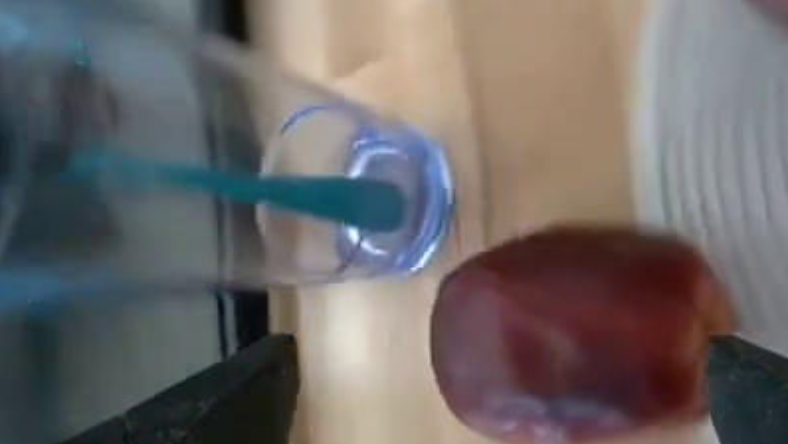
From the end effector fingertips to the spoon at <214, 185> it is 3.6 inches.
